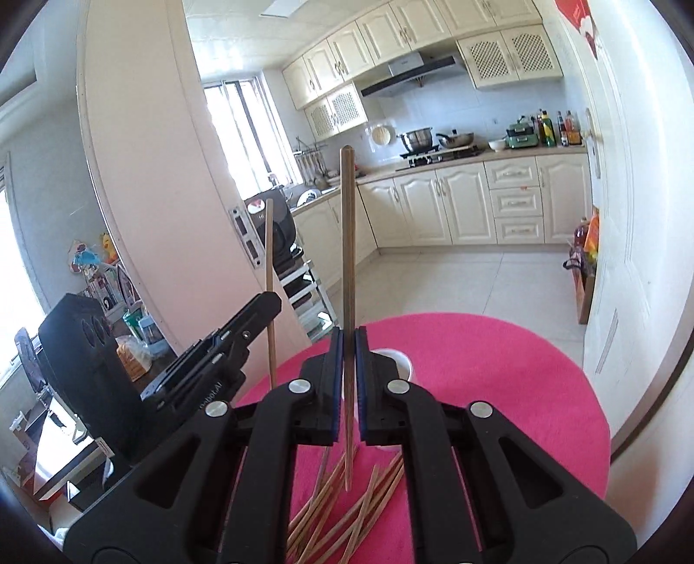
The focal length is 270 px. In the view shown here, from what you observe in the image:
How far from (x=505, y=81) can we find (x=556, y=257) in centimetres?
140.1

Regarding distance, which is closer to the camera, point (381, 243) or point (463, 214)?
point (463, 214)

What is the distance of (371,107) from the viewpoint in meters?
2.37

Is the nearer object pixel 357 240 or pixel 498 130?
pixel 498 130

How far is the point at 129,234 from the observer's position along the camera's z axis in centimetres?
35.8

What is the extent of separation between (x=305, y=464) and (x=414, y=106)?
274.3 cm

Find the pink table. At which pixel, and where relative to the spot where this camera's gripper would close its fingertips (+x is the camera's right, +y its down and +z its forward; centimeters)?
[499,390], offset (19.7, 12.6, 15.6)

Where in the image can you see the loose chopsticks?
(347, 516)

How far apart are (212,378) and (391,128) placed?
286.6 centimetres

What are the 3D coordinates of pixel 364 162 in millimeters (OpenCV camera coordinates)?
(179, -1211, 2924)

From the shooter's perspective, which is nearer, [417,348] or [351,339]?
[351,339]

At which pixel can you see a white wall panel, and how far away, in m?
(165, 195), 0.410 m

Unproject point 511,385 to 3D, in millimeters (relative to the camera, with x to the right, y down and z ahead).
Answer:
(215, 157, 283)

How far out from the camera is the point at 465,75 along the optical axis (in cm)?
173.0

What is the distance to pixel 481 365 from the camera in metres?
0.34

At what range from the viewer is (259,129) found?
2488 millimetres

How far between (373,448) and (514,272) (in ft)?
5.90

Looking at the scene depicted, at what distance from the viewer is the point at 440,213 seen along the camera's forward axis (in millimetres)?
2148

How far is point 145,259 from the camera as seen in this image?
1.268ft

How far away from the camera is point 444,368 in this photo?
36.2 cm
